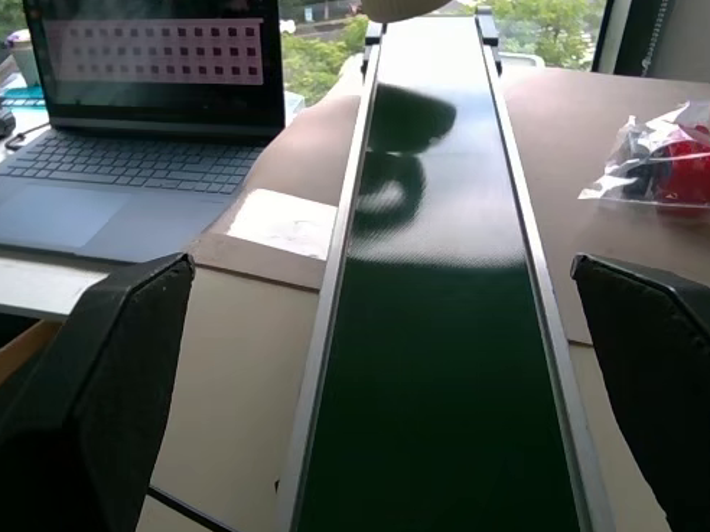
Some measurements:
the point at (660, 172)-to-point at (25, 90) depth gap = 449 mm.
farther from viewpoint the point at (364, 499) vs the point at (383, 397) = The point at (383, 397).
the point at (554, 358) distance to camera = 199 mm.
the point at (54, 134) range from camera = 664 mm.
